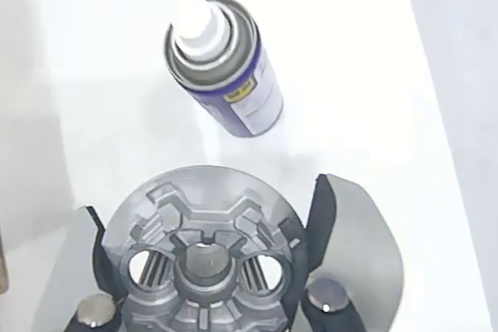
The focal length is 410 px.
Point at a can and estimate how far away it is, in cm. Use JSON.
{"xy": [226, 79], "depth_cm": 17.8}
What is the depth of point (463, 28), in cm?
79.7
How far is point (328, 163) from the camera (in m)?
0.254
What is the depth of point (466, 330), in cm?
22.7
